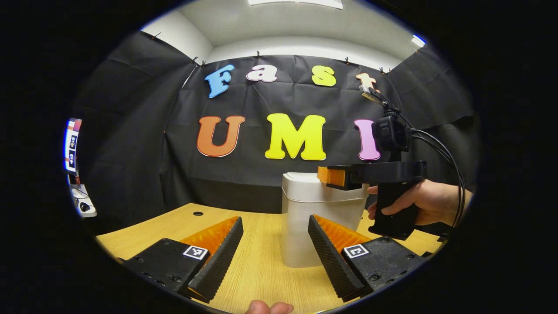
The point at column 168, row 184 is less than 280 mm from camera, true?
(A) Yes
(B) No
B
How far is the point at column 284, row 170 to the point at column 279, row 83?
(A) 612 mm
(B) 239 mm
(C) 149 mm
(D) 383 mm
A
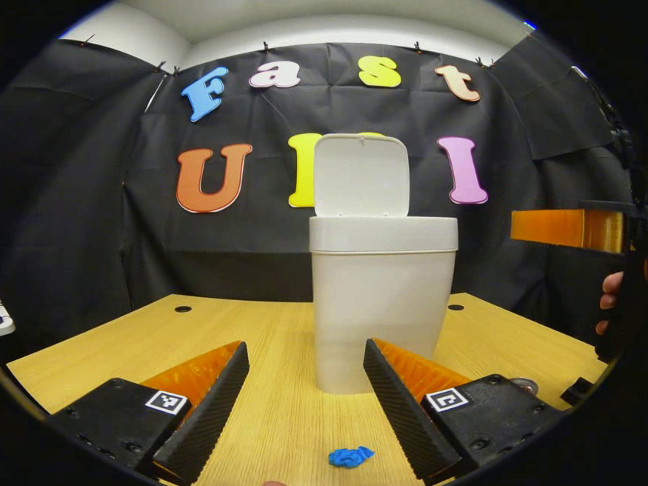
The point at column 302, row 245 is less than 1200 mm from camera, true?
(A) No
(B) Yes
B
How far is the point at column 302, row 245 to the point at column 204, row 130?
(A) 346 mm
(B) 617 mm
B
